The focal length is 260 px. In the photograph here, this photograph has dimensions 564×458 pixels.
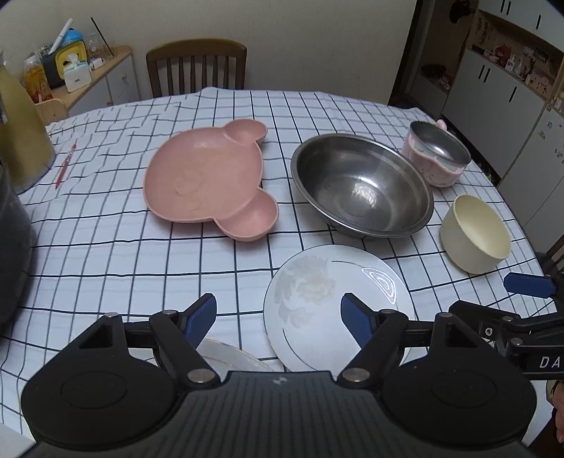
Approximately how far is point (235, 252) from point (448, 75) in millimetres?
2846

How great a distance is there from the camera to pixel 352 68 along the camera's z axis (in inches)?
41.24

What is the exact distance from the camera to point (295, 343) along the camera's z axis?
0.746 feet

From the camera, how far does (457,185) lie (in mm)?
407

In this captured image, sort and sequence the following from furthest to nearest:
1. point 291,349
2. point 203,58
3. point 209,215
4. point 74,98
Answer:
point 203,58 → point 74,98 → point 209,215 → point 291,349

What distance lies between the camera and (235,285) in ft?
0.856

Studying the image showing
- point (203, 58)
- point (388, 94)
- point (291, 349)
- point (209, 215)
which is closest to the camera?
point (291, 349)

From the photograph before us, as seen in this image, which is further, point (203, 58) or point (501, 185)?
point (501, 185)

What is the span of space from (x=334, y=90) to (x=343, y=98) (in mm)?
703

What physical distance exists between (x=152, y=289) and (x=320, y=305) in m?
0.173

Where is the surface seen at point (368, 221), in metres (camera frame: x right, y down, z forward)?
(0.116, -0.017, 0.328)

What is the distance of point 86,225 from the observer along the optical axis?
11.22 inches

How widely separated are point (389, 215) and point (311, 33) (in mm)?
1013

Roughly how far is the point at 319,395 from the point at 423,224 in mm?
264

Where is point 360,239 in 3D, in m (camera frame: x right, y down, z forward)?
(0.100, 0.005, 0.310)

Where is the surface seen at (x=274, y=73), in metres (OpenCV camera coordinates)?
(-0.020, -0.735, 1.043)

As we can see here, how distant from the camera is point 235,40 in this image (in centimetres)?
88.5

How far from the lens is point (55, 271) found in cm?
23.9

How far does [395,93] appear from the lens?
8.343 ft

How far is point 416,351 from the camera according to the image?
0.224 metres

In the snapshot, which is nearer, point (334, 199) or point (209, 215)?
point (209, 215)

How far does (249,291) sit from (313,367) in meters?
0.098

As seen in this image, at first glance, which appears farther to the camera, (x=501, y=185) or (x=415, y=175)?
(x=501, y=185)
